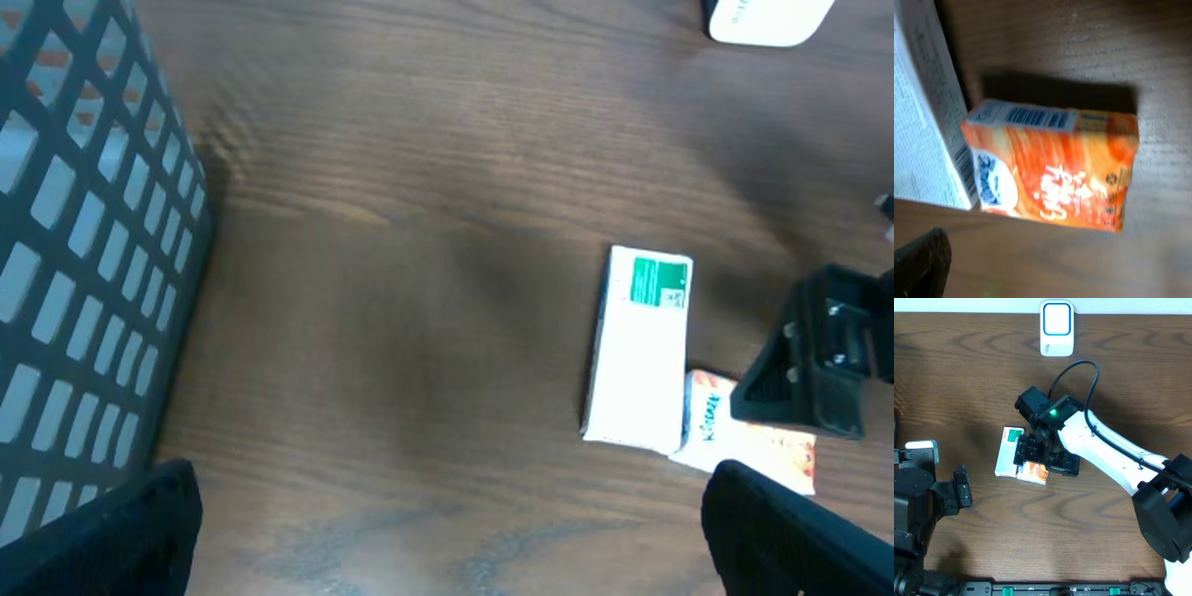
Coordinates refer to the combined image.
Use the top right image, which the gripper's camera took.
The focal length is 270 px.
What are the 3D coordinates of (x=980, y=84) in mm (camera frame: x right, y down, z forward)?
(-29, -31, 133)

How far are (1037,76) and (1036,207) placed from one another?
0.058 m

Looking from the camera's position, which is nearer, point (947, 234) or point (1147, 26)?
point (1147, 26)

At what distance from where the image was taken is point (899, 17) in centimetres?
9.7

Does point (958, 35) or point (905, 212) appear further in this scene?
point (905, 212)

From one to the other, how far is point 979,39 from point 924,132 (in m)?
0.046

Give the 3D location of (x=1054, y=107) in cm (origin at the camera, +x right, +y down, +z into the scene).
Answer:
(0.6, -2.0, 12.9)

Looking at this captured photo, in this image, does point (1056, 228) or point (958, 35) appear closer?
point (958, 35)

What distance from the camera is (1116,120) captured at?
0.109m

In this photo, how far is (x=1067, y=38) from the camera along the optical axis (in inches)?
4.31

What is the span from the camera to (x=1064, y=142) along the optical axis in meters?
0.106

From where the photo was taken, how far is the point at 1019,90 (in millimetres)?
129

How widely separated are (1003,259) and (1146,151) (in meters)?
0.143

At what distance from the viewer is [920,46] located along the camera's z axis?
0.107 meters

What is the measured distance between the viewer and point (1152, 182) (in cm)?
13.6

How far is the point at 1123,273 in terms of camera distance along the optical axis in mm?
184
